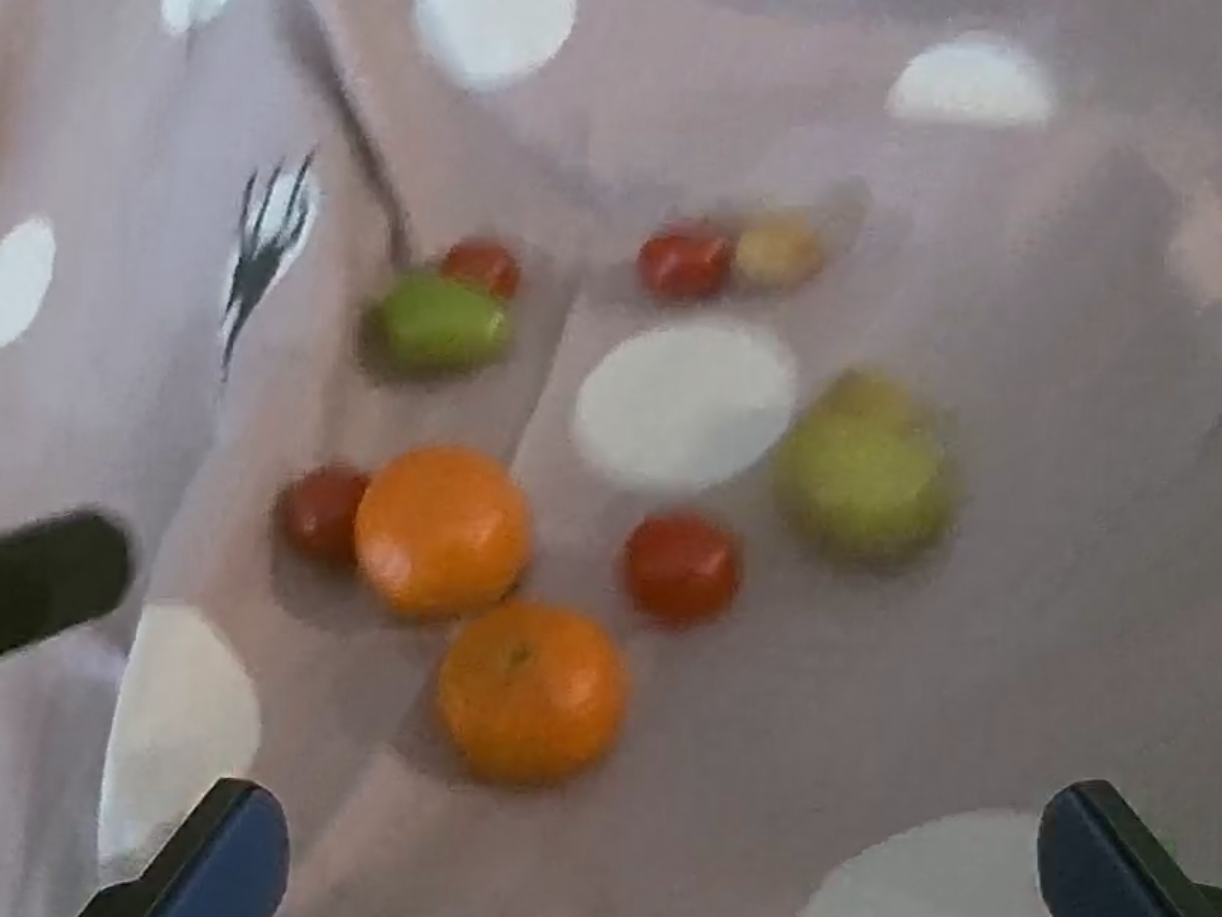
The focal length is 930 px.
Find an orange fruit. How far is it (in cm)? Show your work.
Location: (530, 695)
Opposite edges: (447, 735), (618, 649)
Size in the image = √((618 - 447)² + (735 - 649)²) = 191 px
True size ≈ 4.2 cm
Distance from the camera = focal length · true size / size in the image = 930 · 4.2 / 191 = 20.5 cm
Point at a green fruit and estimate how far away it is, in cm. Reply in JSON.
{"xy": [428, 318], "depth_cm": 29.2}
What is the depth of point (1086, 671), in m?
0.188
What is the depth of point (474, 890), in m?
0.170
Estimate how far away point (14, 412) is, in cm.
34.0
